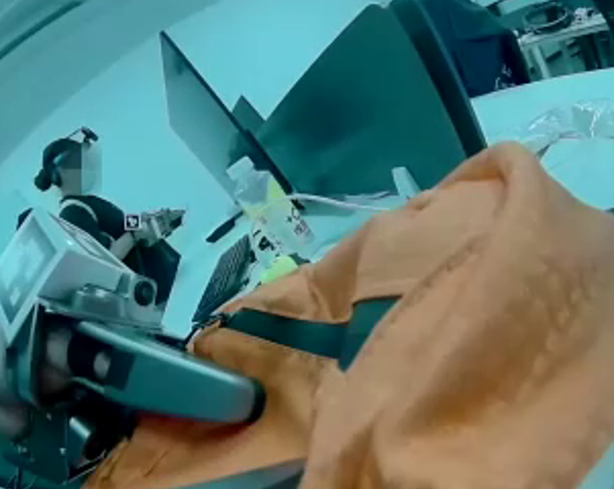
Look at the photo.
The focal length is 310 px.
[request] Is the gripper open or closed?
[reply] It appears to be open.
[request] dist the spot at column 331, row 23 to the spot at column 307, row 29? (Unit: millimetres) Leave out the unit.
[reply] 274
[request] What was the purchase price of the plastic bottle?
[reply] The photo cannot show its price.
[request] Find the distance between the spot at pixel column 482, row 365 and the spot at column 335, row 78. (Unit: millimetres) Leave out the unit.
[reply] 449
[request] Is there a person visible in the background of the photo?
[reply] Yes, on the left.
